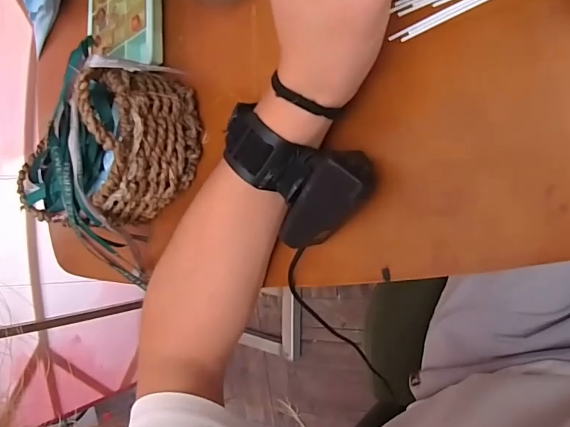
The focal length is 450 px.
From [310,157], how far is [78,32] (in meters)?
0.465

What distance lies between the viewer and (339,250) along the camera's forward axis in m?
0.298

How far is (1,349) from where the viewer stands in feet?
2.315

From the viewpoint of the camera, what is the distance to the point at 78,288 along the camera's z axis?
39.03 inches

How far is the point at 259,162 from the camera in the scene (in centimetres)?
26.0

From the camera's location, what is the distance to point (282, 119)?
254 millimetres

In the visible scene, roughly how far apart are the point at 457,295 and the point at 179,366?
13.37 inches

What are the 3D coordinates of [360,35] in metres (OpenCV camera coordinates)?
(0.036, -0.087, 0.208)

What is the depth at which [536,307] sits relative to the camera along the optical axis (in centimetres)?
42.4

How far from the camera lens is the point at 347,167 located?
0.829 ft

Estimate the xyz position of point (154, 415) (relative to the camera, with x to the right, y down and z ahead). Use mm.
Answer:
(-92, 141, 283)

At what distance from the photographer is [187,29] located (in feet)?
1.250

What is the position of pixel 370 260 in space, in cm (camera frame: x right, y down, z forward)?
(5.5, 3.1, 28.5)

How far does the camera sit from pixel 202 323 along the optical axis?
1.036 ft
